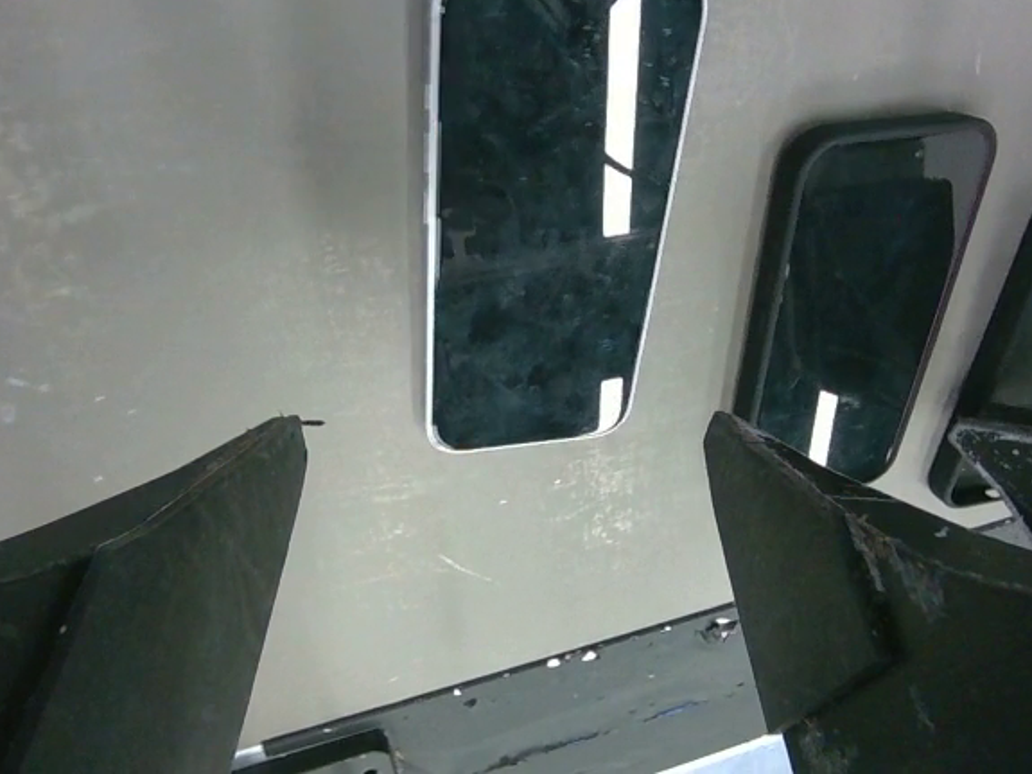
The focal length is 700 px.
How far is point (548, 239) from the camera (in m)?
0.201
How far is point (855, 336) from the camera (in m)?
0.249
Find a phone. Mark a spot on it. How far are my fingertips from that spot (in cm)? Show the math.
Where the fingertips would meet: at (501, 434), depth ≈ 14.9 cm
Phone: at (566, 54), depth ≈ 17.7 cm
Forward = object depth − fingertip depth = 17.7 − 14.9 = 2.8 cm
Right of the fingertips ≈ 1.6 cm
Down from the fingertips ≈ -9.2 cm
Total distance = √(forward² + right² + down²) = √(2.8² + 1.6² + (-9.2)²) = 9.7 cm
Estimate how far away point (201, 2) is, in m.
0.157
